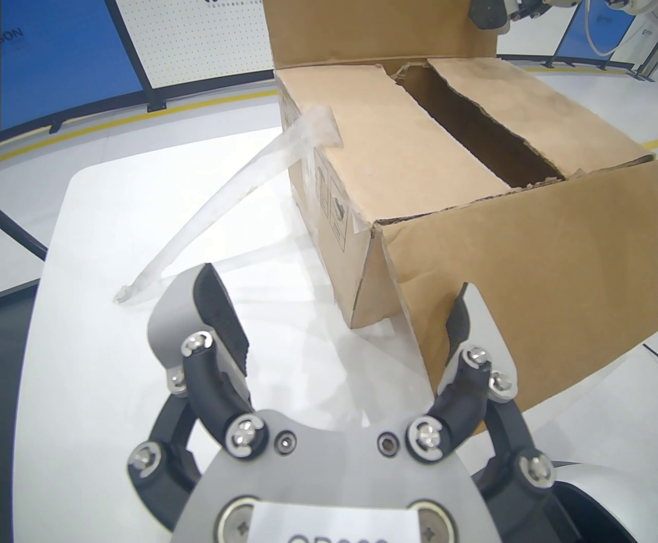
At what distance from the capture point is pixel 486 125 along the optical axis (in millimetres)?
314

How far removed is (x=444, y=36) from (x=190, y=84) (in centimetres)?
224.3

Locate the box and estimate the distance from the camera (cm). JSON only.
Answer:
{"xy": [412, 153], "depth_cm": 17.7}

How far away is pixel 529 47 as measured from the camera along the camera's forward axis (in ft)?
7.872

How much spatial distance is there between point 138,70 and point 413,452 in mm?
2539

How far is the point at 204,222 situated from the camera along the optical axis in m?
0.219

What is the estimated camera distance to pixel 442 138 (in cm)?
19.2

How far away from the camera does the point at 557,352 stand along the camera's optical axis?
153mm

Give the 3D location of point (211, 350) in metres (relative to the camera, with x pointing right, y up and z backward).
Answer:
(-0.040, -0.025, -0.078)

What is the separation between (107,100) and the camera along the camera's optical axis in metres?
1.649

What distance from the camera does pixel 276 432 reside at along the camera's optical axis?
0.199 ft

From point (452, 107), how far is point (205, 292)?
394 millimetres

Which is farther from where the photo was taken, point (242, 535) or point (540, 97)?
point (540, 97)

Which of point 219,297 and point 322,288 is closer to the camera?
point 219,297

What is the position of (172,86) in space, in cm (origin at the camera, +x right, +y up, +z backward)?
(-121.9, 139.0, -173.9)

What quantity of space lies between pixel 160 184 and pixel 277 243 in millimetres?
239

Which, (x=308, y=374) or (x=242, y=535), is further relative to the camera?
(x=308, y=374)

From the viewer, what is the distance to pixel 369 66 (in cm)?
26.2
